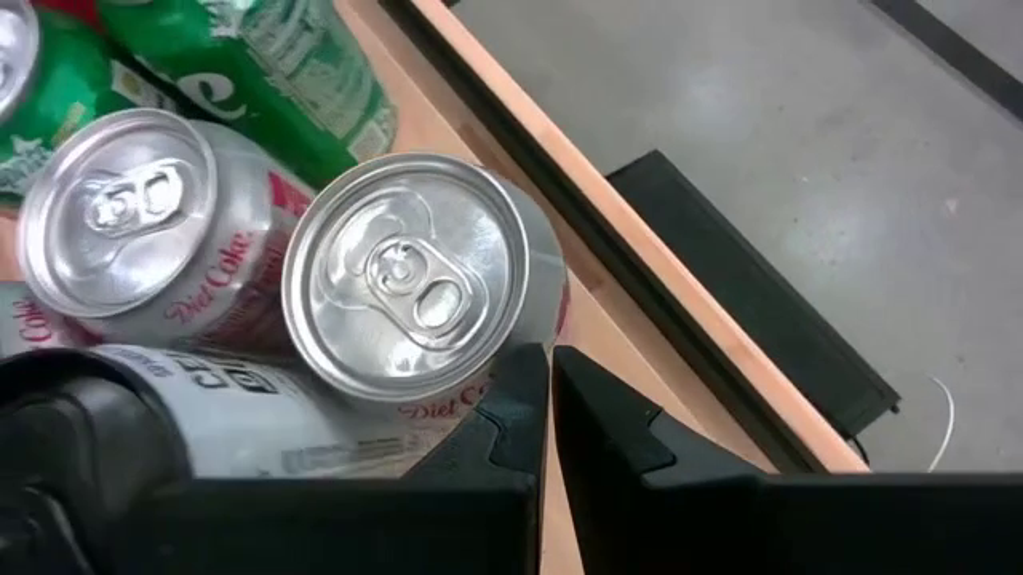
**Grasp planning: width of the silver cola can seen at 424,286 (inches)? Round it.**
approximately 2in

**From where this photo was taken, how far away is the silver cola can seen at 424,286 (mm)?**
approximately 110mm

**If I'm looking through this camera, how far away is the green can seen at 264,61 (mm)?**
approximately 166mm

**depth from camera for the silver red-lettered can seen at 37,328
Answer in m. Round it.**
approximately 0.13m

